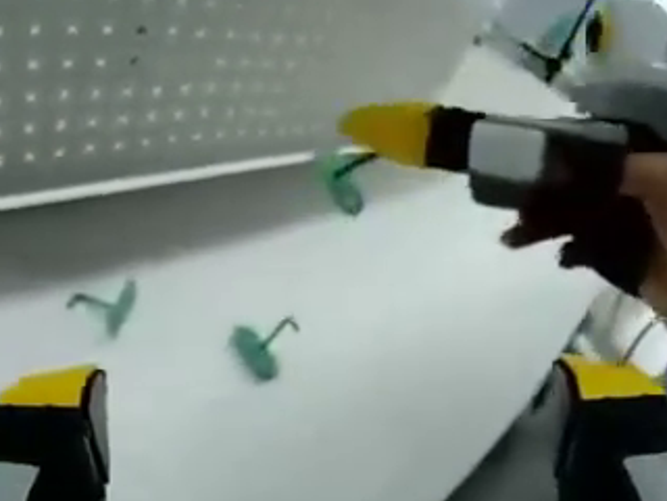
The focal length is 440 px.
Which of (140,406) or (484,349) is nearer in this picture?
(140,406)

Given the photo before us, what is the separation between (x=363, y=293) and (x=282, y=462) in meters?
0.184

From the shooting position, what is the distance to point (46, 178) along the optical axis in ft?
0.986

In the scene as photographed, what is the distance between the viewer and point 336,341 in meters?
0.358

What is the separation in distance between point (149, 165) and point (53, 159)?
0.094 m

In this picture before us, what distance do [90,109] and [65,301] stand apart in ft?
0.467

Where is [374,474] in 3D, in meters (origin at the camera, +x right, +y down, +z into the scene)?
(0.028, 0.161, 0.286)

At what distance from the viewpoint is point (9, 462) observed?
61mm

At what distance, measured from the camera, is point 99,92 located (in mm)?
276

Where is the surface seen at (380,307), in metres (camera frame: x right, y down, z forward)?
(0.043, 0.053, 0.405)

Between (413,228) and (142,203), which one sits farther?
(413,228)

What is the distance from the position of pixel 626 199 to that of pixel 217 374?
26.9 cm

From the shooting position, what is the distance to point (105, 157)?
0.326m

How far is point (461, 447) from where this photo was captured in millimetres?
327

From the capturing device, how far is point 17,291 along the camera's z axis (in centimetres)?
25.5

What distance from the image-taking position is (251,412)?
28.5 centimetres

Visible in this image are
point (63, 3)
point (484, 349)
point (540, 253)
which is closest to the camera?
point (63, 3)

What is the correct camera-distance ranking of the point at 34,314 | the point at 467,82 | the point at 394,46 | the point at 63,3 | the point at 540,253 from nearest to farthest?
the point at 63,3, the point at 34,314, the point at 394,46, the point at 540,253, the point at 467,82

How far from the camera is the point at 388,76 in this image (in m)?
0.498

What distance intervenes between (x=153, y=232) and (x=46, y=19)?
0.632ft

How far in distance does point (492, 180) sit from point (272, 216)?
0.937 ft

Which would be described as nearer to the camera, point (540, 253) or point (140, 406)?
point (140, 406)

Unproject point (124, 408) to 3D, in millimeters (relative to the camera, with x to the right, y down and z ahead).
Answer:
(-129, 105, 246)
